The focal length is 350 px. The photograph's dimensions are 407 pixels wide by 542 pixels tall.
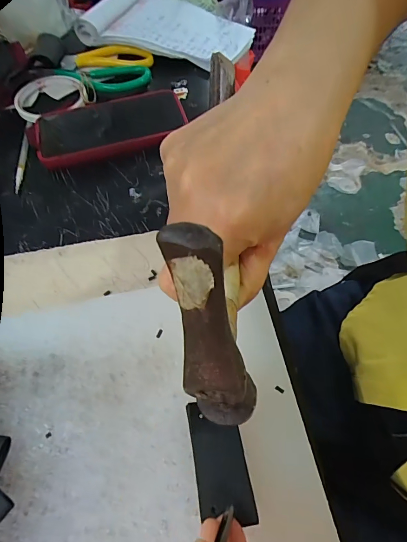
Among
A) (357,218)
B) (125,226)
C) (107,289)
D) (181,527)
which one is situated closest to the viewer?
(181,527)

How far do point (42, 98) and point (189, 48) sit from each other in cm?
20.9

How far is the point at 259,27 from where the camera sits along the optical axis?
1.724 metres

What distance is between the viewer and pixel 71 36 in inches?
20.78

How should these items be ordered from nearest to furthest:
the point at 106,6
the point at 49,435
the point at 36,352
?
the point at 49,435 → the point at 36,352 → the point at 106,6

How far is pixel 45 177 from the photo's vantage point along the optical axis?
0.387 m

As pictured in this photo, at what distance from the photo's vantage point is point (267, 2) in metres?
1.598

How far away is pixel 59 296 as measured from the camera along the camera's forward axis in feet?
0.909

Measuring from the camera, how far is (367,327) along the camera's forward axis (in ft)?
1.074

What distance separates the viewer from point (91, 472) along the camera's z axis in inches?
7.64

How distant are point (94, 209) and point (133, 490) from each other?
255 millimetres

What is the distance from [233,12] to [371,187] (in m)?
0.986

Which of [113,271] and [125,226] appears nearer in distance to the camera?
[113,271]

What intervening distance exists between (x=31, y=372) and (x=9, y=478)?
5.8 centimetres

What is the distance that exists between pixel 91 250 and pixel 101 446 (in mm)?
156

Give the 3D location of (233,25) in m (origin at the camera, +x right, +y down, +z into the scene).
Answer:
(0.045, -0.374, 0.539)

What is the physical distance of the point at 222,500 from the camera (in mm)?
174

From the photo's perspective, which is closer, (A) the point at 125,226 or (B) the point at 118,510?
(B) the point at 118,510

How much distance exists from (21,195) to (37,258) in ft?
0.373

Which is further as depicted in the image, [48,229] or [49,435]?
[48,229]

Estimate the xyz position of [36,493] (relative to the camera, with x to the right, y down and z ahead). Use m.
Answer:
(-0.090, 0.120, 0.190)

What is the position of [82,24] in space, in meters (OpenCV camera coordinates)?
(-0.173, -0.352, 0.505)

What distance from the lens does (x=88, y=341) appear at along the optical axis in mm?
233
